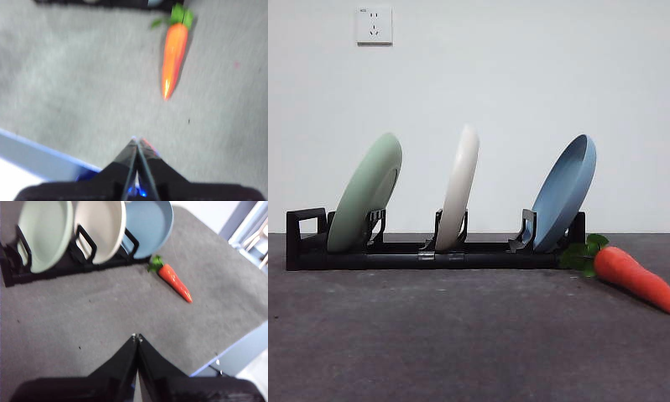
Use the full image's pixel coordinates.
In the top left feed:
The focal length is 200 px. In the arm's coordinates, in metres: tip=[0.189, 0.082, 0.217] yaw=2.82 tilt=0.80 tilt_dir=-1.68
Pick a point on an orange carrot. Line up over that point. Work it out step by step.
Orange carrot: at (173, 51)
Spot straight below the gripper: (163, 172)
Offset right in the picture ≈ 0.028 m
Offset up in the picture ≈ 0.199 m
Picture right, in the arm's axes = (cos(yaw), sin(yaw)) = (cos(2.82), sin(2.82)) = (-0.949, 0.316)
Picture up, in the arm's axes = (-sin(yaw), cos(yaw)) = (-0.316, -0.949)
Move = offset right × picture right + offset up × picture up = 0.028 × (-0.949, 0.316) + 0.199 × (-0.316, -0.949) = (-0.089, -0.180) m
Target = tip + move = (0.189, 0.082) + (-0.089, -0.180) = (0.100, -0.098) m
Distance to move = √((-0.089)² + (-0.180)²) = 0.201 m
Lined up to begin with (within 0.02 m)? 0.201 ≥ 0.02, so no
